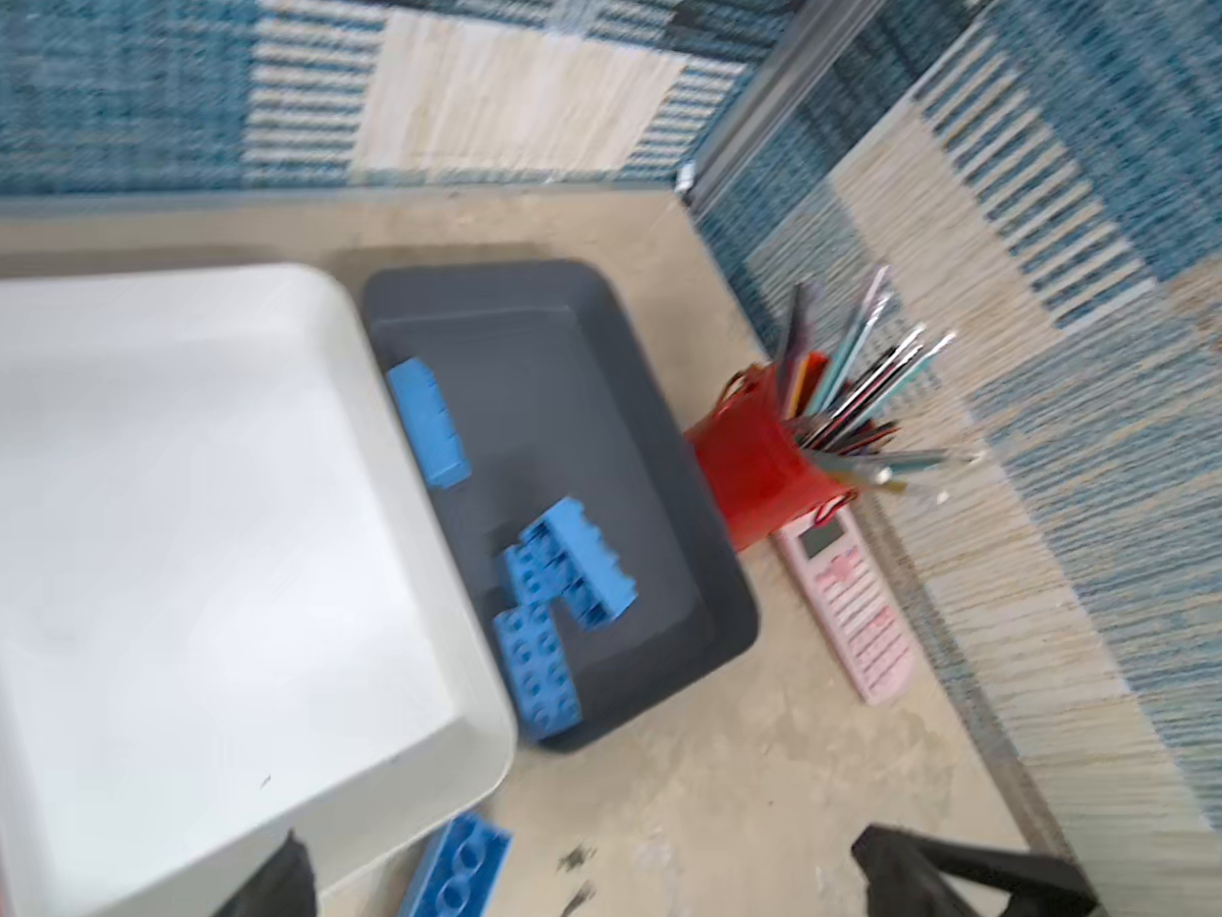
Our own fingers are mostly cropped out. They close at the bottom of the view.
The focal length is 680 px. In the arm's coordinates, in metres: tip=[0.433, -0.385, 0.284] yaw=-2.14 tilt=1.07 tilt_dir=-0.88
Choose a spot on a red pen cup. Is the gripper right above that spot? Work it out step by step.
Red pen cup: at (762, 481)
Spot straight below the gripper: (284, 899)
Offset right in the picture: about 0.226 m
Offset up in the picture: about 0.210 m
Picture right, in the arm's axes = (cos(yaw), sin(yaw)) = (cos(-2.14), sin(-2.14)) = (-0.539, -0.842)
Picture up, in the arm's axes = (-sin(yaw), cos(yaw)) = (0.842, -0.539)
Move = offset right * picture right + offset up * picture up = 0.226 * (-0.539, -0.842) + 0.210 * (0.842, -0.539) = (0.055, -0.303) m
New position = tip + move = (0.433, -0.385) + (0.055, -0.303) = (0.488, -0.688) m
Length of the move = sqrt(0.055^2 + (-0.303)^2) = 0.308 m
Lined up (within 0.02 m)? 0.308 >= 0.02, so no
